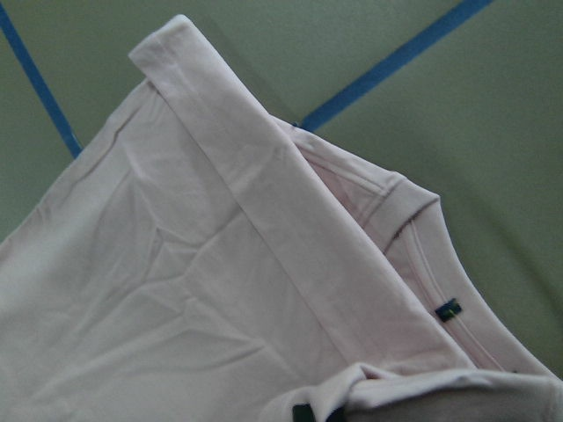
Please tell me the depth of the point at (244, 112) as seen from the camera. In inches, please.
approx. 9.5 in

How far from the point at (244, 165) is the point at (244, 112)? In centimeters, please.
approx. 3.2 cm

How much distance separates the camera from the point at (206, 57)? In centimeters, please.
approx. 25.1 cm

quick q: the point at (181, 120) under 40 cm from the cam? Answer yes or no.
yes

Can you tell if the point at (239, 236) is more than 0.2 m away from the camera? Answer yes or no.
yes

